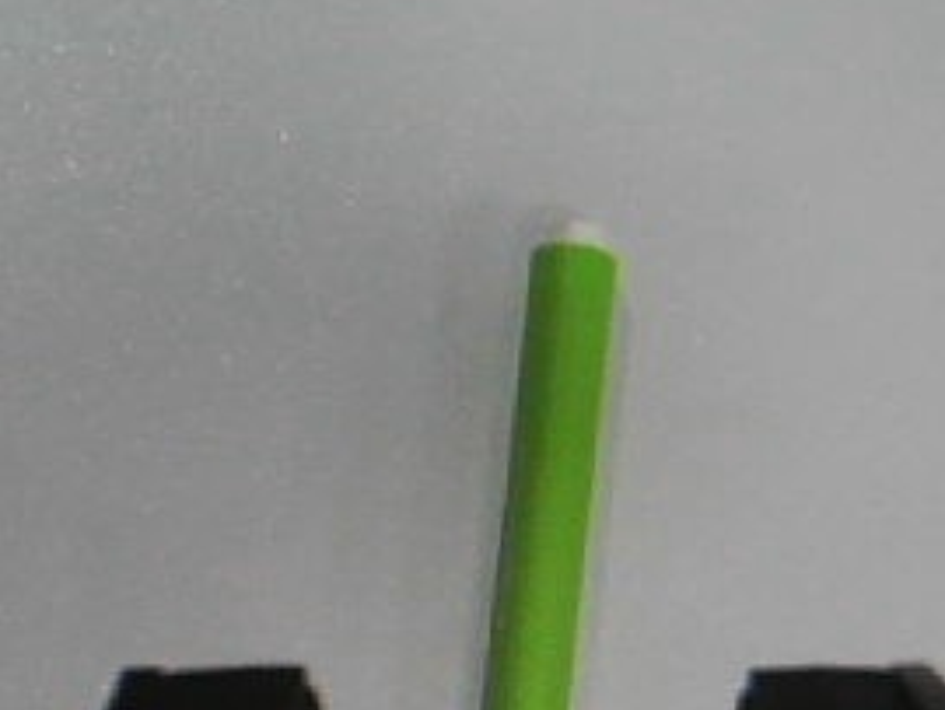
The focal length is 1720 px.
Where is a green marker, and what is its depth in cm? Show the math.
Position in the image: (575, 271)
Opposite edges: (500, 574), (583, 583)
Size in pixels = sqrt((583 - 500)^2 + (583 - 574)^2) = 83 px
Physical size: about 1.5 cm
Depth = focal length * physical size / size in pixels = 1720 * 1.5 / 83 = 31.1 cm
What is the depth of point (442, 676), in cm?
31.3
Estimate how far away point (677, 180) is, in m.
0.333
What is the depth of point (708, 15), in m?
0.340
